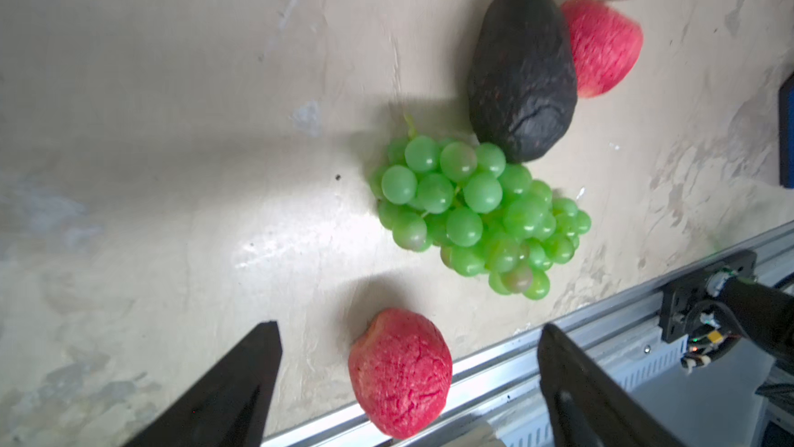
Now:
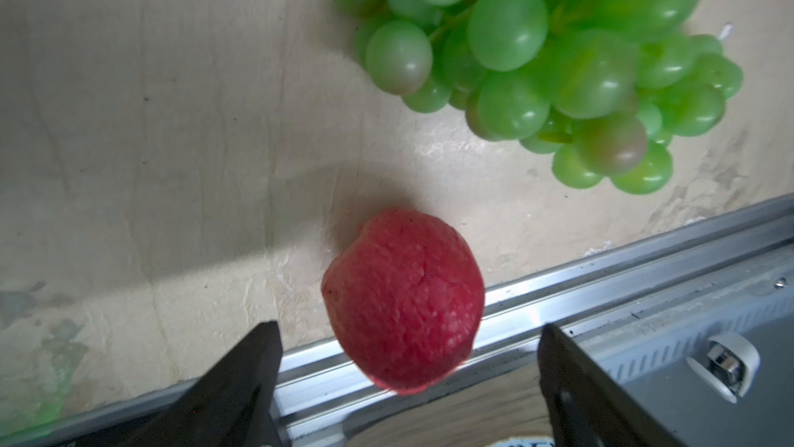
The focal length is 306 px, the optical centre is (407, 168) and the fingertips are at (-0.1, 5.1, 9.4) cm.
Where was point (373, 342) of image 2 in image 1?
[388, 402]
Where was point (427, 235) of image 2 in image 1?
[418, 328]
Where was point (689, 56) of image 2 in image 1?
[553, 224]
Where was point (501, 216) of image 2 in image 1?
[458, 309]
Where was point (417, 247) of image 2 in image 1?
[414, 337]
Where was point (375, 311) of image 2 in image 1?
[391, 380]
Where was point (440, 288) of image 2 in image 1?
[429, 363]
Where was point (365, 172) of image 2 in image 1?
[374, 283]
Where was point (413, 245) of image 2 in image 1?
[412, 336]
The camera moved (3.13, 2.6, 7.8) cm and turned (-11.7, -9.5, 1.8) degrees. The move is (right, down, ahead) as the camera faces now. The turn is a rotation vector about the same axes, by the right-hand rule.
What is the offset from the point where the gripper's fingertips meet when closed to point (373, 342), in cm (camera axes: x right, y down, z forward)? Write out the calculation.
Same point in image 1: (388, 402)
Lens distortion: small
With the camera's turn undone = (388, 402) rotated by (11.7, 9.5, -1.8) degrees = (444, 316)
Disparity in x = 444 − 373 = 71 px
Pixels from centre = 444 − 407 = 37 px
Depth = (focal length × move right − pixels from centre × move ahead) ÷ disparity = (306 × 3.13 − 37 × 7.8) ÷ 71 = (957.78 − 288.6) ÷ 71 = 669.18 ÷ 71 = 9.4 cm
Right of the camera ≈ -1.0 cm
Down from the camera ≈ 5.0 cm
Offset = (right, down, depth) − fingertips = (-1.0, 5.0, 9.4) − (-0.1, 5.1, 9.4) = (-0.9, -0.1, 0.0) cm
Between the fingers? yes
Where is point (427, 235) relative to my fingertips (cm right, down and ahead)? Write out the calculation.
Same point in image 1: (418, 328)
Lens distortion: small
With the camera's turn undone = (418, 328) rotated by (11.7, 9.5, -1.8) degrees = (471, 256)
Disparity in x = 471 − 427 = 44 px
Pixels from centre = 471 − 407 = 64 px
Depth = (focal length × move right − pixels from centre × move ahead) ÷ disparity = (306 × 3.13 − 64 × 7.8) ÷ 44 = (957.78 − 499.2) ÷ 44 = 458.58 ÷ 44 = 10.4 cm
Right of the camera ≈ 0.7 cm
Down from the camera ≈ 2.1 cm
Offset = (right, down, depth) − fingertips = (0.7, 2.1, 10.4) − (-0.1, 5.1, 9.4) = (0.8, -3.0, 1.0) cm
Between the fingers? no
